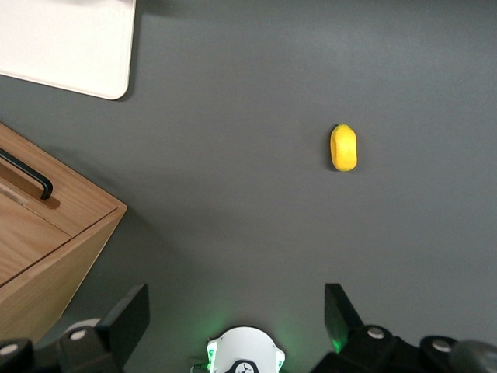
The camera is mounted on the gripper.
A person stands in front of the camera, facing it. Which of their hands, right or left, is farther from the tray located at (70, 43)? left
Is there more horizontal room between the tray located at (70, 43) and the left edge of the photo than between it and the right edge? no
